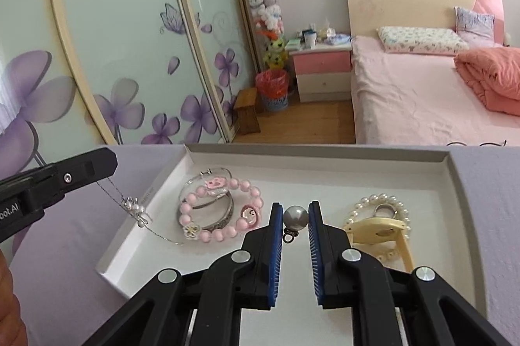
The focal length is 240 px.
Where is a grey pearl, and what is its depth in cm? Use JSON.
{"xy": [295, 217], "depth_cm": 11.8}
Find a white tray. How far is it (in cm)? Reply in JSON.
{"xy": [299, 336], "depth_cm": 13.6}
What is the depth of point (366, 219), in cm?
16.8
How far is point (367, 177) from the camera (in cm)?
24.7
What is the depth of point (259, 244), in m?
0.08
